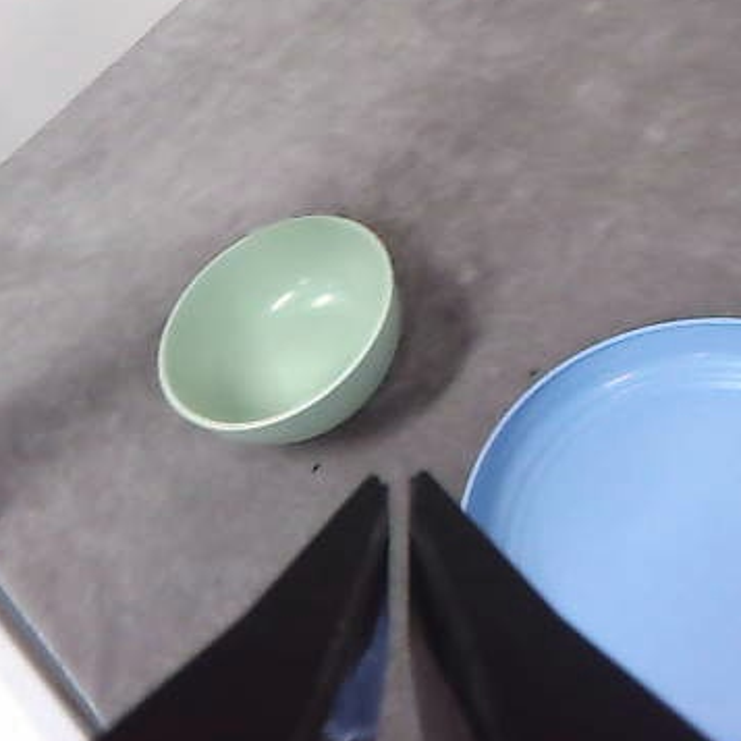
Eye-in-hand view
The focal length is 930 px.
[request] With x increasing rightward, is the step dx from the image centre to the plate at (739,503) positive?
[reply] Yes.
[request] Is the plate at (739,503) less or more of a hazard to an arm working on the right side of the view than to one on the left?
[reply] More.
